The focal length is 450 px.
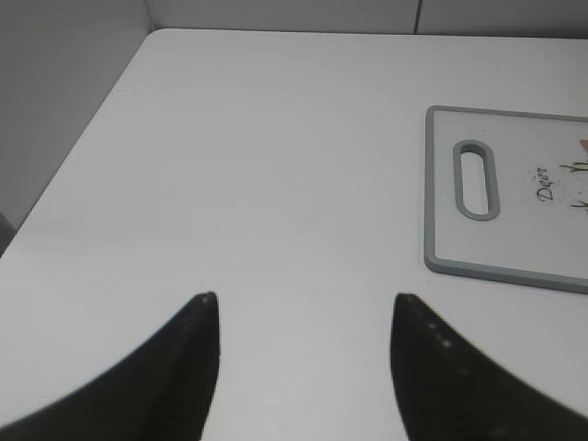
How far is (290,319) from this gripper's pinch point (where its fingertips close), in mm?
255

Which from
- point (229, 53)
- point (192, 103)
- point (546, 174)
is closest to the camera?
point (546, 174)

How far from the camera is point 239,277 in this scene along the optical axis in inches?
15.58

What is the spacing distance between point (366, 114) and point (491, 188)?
17.0 cm

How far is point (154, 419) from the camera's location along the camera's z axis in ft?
0.239

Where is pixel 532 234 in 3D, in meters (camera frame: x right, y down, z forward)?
(0.210, 0.025, 0.404)

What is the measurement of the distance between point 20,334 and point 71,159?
210mm

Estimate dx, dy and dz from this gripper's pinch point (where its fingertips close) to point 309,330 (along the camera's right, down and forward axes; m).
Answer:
(0.008, 0.066, 0.241)

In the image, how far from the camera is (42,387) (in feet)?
1.116

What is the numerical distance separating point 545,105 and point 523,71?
70 mm

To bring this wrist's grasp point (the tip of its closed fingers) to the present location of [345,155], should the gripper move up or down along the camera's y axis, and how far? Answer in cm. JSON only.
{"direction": "up", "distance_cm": 8.9}

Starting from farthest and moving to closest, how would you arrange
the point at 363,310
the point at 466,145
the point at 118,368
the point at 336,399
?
1. the point at 466,145
2. the point at 363,310
3. the point at 336,399
4. the point at 118,368

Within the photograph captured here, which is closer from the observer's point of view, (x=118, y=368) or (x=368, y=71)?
(x=118, y=368)

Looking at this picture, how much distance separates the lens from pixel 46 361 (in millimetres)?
353

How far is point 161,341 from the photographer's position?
9.1cm

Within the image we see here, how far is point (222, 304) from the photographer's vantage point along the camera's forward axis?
380mm

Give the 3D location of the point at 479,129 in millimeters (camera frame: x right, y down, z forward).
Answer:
(200, -86, 498)

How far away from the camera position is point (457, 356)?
0.281 feet

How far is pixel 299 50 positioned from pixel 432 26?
192mm

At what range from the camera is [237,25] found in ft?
2.224

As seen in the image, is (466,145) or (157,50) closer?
(466,145)

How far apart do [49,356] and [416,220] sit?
1.091ft

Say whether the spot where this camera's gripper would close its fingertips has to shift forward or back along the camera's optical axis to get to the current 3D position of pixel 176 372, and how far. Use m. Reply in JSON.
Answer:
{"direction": "back", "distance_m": 0.035}

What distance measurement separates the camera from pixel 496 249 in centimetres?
39.6

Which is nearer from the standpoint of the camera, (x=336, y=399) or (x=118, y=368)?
(x=118, y=368)

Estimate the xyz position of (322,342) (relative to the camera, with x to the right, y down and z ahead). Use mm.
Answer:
(20, 106, 354)

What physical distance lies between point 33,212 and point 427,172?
1.314ft
